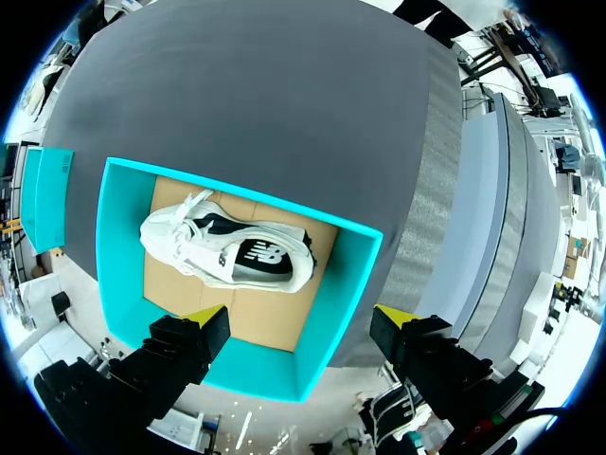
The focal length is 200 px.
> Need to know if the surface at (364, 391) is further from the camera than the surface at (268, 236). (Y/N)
Y
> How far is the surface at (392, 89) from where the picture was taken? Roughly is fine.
0.31 metres
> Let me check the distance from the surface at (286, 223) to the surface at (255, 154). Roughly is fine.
0.13 metres
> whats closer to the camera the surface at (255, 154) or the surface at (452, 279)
the surface at (255, 154)
